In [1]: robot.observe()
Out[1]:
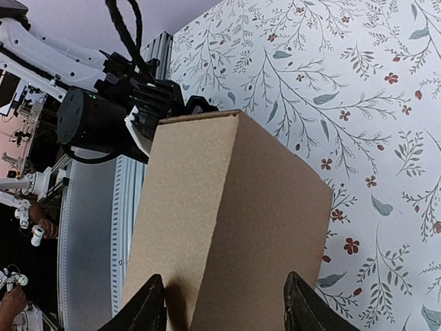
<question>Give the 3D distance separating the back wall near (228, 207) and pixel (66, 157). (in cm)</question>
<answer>91</answer>
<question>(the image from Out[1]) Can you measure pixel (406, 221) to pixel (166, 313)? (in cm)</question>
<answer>22</answer>
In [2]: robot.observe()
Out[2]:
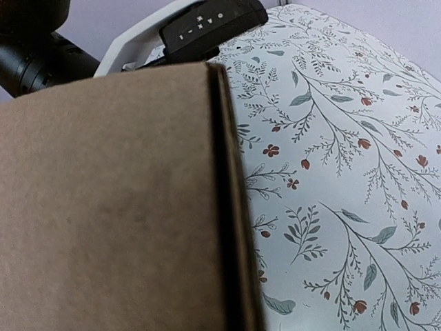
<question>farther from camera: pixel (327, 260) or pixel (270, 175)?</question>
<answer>pixel (270, 175)</answer>
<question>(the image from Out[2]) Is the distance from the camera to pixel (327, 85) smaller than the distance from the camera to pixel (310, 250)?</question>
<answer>No</answer>
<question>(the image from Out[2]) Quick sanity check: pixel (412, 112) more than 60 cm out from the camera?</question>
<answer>No</answer>
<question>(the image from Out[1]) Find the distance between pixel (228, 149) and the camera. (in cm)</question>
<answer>10</answer>
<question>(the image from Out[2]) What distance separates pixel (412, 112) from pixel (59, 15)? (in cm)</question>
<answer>37</answer>
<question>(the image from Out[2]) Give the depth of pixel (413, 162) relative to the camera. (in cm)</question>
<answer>20</answer>
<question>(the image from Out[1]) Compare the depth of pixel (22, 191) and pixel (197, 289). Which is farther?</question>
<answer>pixel (22, 191)</answer>
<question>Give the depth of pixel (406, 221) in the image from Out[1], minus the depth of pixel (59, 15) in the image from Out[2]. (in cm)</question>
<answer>8</answer>
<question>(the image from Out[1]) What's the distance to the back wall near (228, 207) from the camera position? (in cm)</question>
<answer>10</answer>
